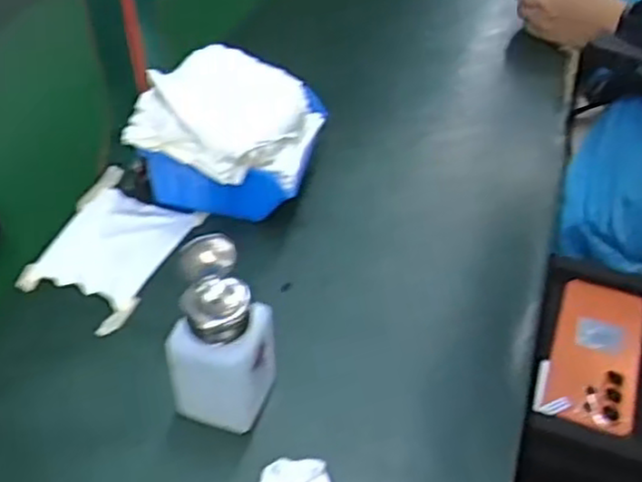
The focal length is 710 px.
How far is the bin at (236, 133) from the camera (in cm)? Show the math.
Edge pixels: (135, 103), (307, 168)
Real size ≈ 15.5 cm
Size in pixels = sqrt((307 - 135)^2 + (168 - 103)^2) = 184 px
Distance = focal length * real size / size in pixels = 710 * 15.5 / 184 = 59.8 cm
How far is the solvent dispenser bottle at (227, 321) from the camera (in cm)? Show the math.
Edge pixels: (220, 233), (220, 429)
Real size ≈ 12.2 cm
Size in pixels = 429 - 233 = 196 px
Distance = focal length * real size / size in pixels = 710 * 12.2 / 196 = 44.2 cm
